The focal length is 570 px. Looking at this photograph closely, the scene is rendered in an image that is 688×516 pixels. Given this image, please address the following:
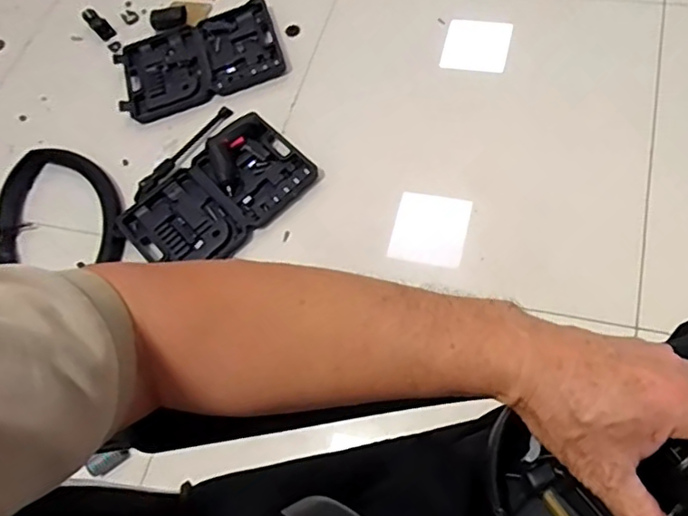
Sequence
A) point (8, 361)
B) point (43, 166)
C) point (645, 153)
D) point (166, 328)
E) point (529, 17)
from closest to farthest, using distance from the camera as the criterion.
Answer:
1. point (8, 361)
2. point (166, 328)
3. point (645, 153)
4. point (529, 17)
5. point (43, 166)

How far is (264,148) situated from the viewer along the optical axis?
1294 millimetres

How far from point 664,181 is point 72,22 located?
4.994 ft

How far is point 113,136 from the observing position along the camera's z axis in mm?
1452

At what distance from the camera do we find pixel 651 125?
1.070m

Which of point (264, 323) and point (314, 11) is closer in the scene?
point (264, 323)

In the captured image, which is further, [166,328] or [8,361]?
[166,328]

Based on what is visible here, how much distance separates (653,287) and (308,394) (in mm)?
860

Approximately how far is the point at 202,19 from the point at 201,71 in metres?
0.190

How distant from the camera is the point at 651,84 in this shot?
42.80 inches

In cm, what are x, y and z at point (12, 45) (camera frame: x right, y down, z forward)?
(-86.2, -56.6, 167.5)

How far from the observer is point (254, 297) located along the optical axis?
320mm

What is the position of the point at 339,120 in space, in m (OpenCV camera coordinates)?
(-0.003, -0.312, 1.307)

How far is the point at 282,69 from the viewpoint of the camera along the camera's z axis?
1.385m

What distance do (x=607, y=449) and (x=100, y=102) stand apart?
1.491 m

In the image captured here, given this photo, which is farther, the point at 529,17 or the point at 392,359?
the point at 529,17

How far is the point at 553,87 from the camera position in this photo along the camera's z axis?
3.892 feet

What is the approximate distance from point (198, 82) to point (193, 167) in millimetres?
249

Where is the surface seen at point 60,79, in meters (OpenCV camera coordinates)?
(-0.694, -0.449, 1.562)

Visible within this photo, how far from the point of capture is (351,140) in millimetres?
1294

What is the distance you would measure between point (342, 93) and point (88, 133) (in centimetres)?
62.7

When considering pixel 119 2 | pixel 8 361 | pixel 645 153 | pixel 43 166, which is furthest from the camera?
pixel 119 2

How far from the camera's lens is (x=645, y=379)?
0.943 ft
